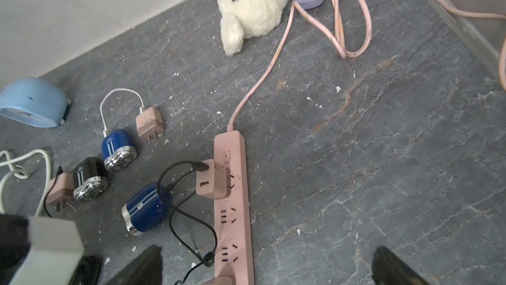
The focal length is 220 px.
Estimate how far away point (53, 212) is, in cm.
41.2
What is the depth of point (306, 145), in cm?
32.7
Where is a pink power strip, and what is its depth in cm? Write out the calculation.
Pixel: (231, 208)
Opposite edges: (215, 229), (250, 226)
Span in the image = sqrt((250 - 215)^2 + (229 - 226)^2) = 35 px
True span ≈ 4.8 cm
Distance from the camera = focal length * true span / span in the image = 220 * 4.8 / 35 = 30.2 cm
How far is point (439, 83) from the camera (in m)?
0.309
